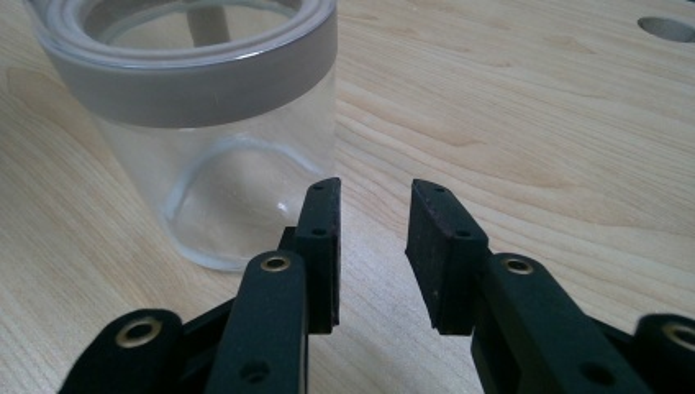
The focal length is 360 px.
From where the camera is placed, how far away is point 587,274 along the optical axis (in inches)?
5.88

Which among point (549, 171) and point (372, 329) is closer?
point (372, 329)

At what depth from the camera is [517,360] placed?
5.8 centimetres

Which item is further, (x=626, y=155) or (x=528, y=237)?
(x=626, y=155)

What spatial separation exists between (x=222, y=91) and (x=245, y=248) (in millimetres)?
82

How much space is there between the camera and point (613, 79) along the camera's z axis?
249mm

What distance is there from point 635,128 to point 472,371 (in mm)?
190

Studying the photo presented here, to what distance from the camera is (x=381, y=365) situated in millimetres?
124

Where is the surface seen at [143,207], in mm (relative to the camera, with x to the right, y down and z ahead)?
(-94, 4, 164)

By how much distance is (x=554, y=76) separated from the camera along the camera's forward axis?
250 millimetres

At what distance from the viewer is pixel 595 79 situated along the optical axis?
24.9 cm

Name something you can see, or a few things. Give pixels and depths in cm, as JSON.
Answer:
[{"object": "jar", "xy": [205, 123], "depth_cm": 8.5}]

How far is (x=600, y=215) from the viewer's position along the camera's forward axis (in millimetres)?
170

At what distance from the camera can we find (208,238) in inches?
5.55

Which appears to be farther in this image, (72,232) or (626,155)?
(626,155)

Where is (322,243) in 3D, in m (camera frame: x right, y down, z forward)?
(-0.005, 0.010, 0.076)

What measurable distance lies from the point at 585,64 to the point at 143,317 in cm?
31.6
